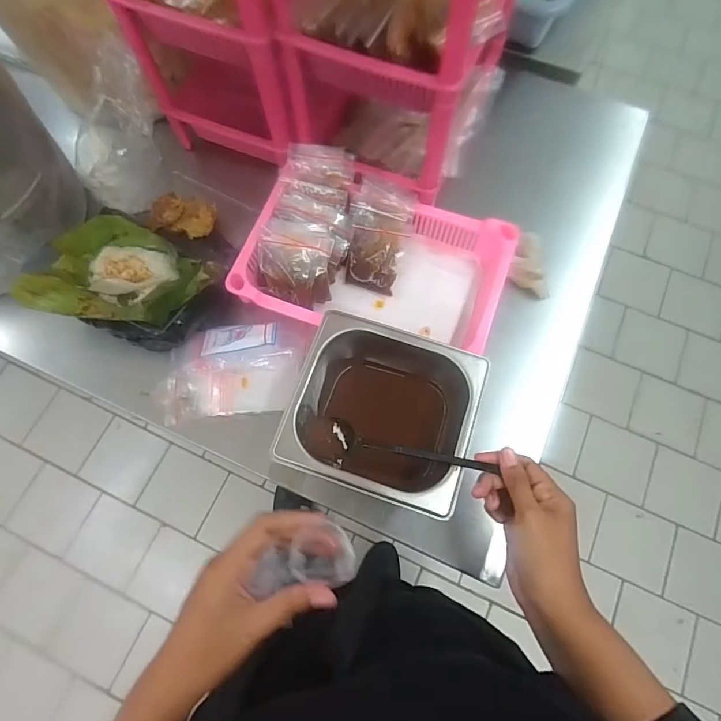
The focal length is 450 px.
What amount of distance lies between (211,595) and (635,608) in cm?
121.8

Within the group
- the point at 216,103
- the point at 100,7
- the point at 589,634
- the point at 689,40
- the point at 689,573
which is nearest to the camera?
the point at 589,634

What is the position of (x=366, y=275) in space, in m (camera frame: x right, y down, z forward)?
(0.008, -0.106, 0.556)

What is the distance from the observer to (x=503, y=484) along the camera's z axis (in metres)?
0.398

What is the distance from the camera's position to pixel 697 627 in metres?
1.125

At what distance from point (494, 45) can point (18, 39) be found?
58.9 centimetres

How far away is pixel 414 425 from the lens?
19.46 inches

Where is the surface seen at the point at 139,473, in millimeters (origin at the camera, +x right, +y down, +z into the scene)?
(-677, 345, 1369)

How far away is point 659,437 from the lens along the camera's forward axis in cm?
126.9

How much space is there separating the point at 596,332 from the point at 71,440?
1.605 meters

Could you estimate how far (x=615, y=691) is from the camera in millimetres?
297

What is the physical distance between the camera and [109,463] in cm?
129.8

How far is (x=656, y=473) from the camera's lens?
1238mm

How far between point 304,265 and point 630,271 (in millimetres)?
1363

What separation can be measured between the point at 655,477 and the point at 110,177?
1431 mm

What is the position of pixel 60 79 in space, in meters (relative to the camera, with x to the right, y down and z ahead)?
(-0.393, -0.369, 0.587)

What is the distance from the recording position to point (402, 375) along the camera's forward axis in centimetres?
49.7

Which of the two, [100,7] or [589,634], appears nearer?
[589,634]

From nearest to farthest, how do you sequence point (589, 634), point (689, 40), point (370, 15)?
point (589, 634)
point (370, 15)
point (689, 40)

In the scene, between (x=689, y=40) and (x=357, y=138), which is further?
(x=689, y=40)

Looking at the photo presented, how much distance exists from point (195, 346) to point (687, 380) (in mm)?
1419

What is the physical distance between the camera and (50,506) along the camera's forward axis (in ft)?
4.161

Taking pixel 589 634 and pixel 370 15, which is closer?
pixel 589 634
